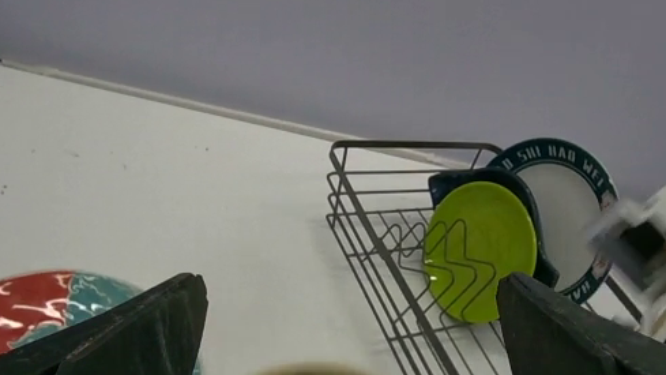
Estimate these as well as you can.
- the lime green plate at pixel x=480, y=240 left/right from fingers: right by 121 mm
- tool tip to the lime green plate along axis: 264 mm
